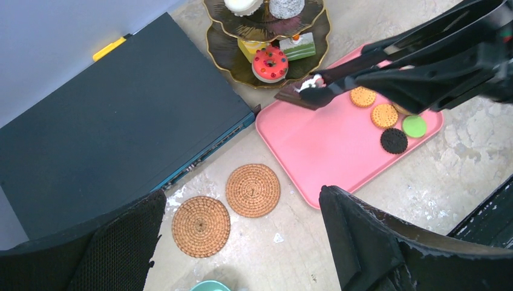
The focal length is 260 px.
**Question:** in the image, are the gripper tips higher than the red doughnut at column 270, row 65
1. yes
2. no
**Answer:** 2.

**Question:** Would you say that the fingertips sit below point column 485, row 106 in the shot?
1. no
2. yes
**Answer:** 2.

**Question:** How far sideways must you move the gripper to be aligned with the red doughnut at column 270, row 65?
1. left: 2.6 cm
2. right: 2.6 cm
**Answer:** 2.

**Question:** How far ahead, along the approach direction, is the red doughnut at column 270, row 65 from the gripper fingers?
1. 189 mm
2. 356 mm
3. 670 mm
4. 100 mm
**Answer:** 2.

